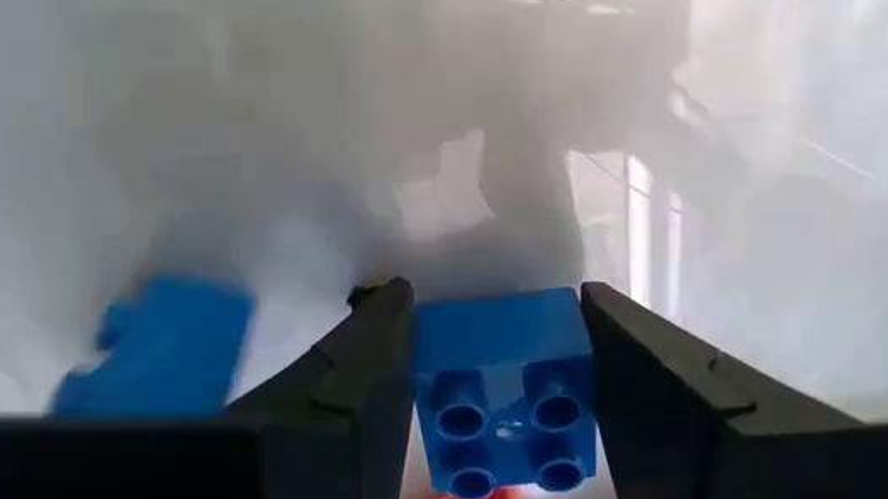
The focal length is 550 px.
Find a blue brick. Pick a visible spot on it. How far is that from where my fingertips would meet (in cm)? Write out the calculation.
Where the fingertips would meet: at (498, 305), depth ≈ 10.9 cm
Blue brick: at (501, 370), depth ≈ 8.8 cm
Ahead = object depth − fingertip depth = 8.8 − 10.9 = -2.1 cm
Right of the fingertips ≈ -0.2 cm
Down from the fingertips ≈ 0.7 cm
Straight-line distance = √(ahead² + right² + down²) = √((-2.1)² + (-0.2)² + 0.7²) = 2.2 cm
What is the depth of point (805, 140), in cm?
9.9
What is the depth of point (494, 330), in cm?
9.3
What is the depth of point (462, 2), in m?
0.08
